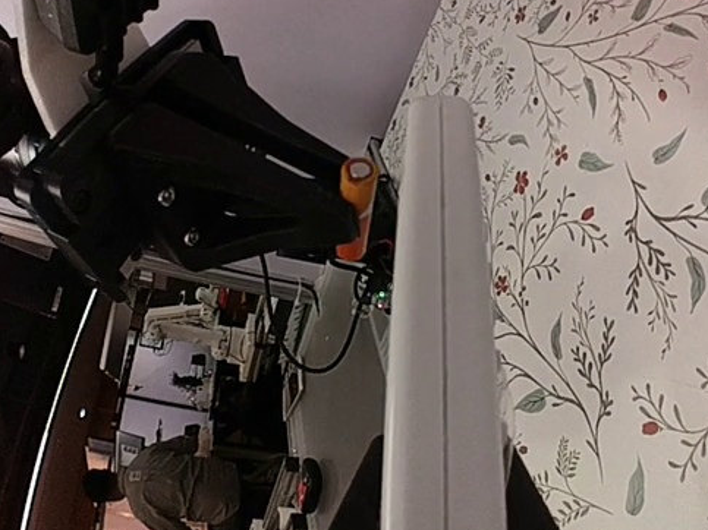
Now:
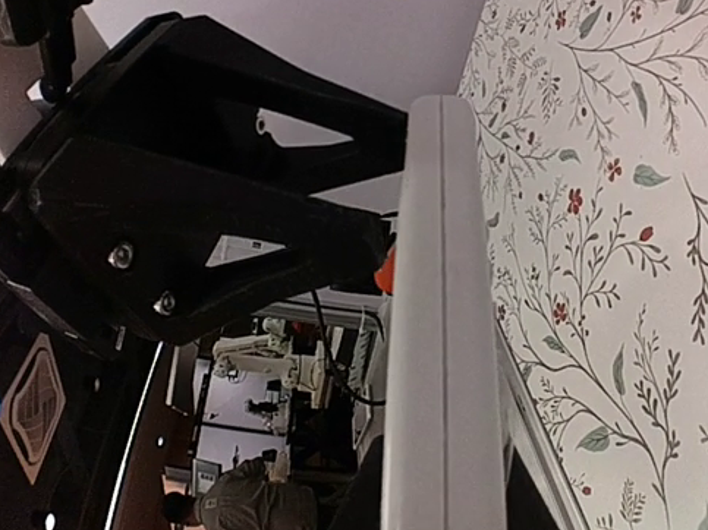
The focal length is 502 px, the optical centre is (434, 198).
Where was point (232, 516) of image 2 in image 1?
[156, 490]
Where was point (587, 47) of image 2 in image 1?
[543, 42]
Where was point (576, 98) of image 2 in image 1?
[529, 88]
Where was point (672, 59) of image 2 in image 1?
[623, 59]
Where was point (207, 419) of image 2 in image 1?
[131, 391]
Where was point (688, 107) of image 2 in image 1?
[634, 103]
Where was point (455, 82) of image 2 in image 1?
[408, 65]
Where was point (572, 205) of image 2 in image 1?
[518, 186]
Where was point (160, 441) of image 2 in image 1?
[82, 413]
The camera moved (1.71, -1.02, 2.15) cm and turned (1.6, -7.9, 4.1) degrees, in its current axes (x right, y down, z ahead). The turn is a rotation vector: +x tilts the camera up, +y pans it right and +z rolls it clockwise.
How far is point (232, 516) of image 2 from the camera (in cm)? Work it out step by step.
Match in image 1: (156, 490)
Lens distortion: too large to triangulate
Depth by eye ≈ 221.9 cm
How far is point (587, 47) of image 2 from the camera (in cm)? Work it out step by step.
Match in image 1: (543, 42)
Lens distortion: too large to triangulate
Depth by eye ≈ 34.8 cm
